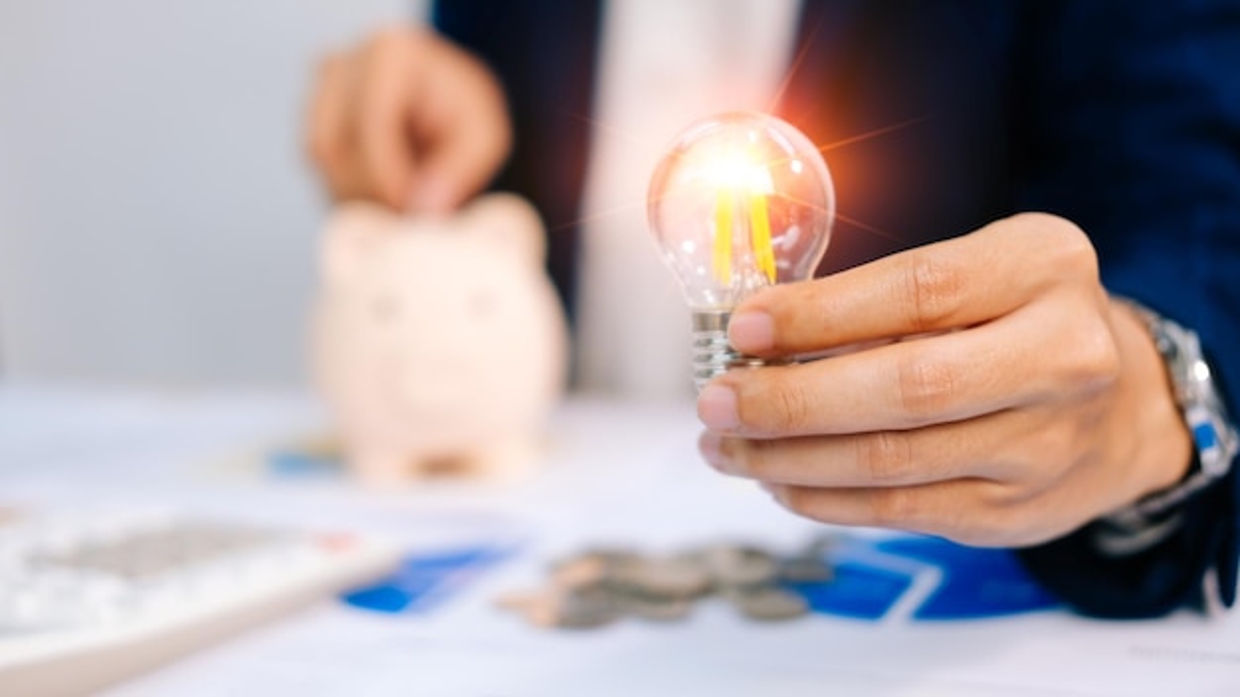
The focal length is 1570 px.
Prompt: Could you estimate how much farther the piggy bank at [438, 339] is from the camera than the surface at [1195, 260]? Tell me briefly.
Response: 148 millimetres behind.

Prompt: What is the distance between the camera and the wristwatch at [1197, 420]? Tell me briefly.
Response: About 437 millimetres.

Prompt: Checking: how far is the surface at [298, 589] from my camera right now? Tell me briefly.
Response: 475 millimetres, roughly.

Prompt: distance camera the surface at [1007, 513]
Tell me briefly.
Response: Around 406 millimetres.

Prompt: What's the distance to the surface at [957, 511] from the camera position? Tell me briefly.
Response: I'd estimate 397 millimetres.

